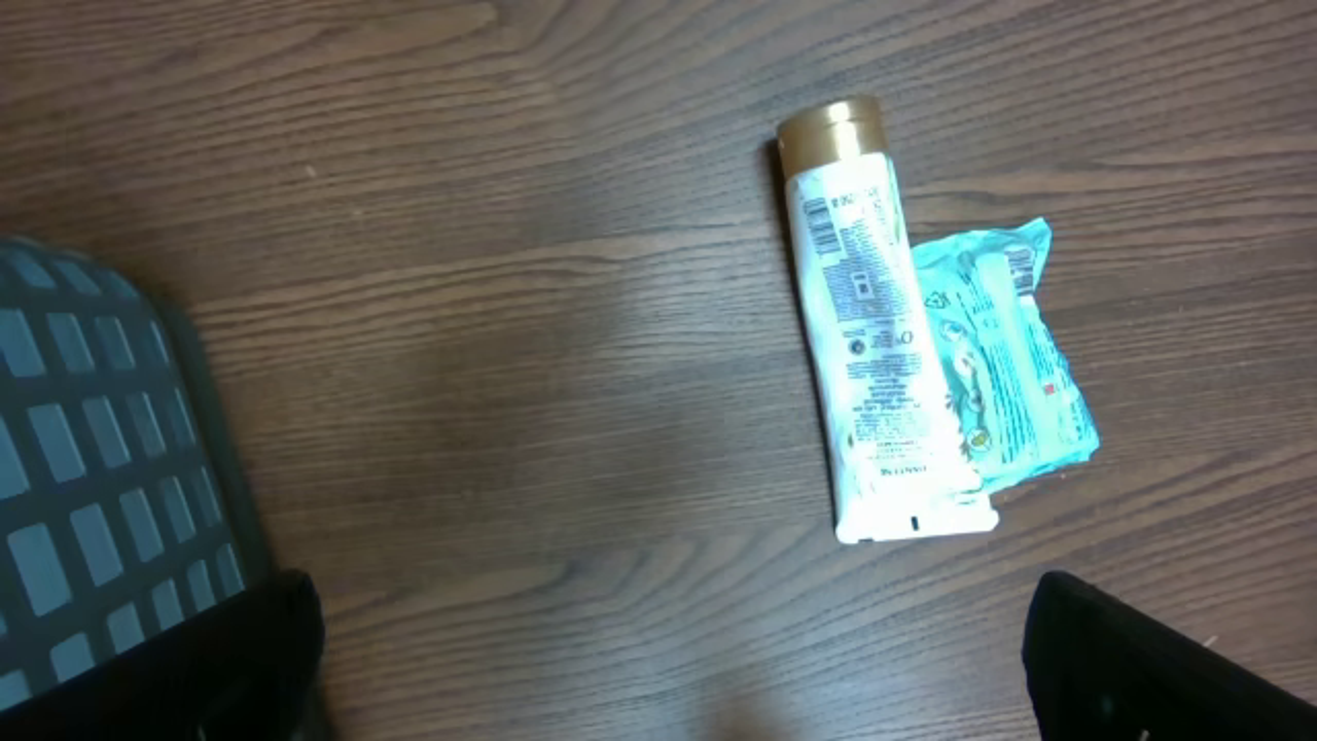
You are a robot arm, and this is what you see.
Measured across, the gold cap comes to 2.5 centimeters.
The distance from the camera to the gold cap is 29.3 centimeters.
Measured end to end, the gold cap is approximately 4.6 centimeters.
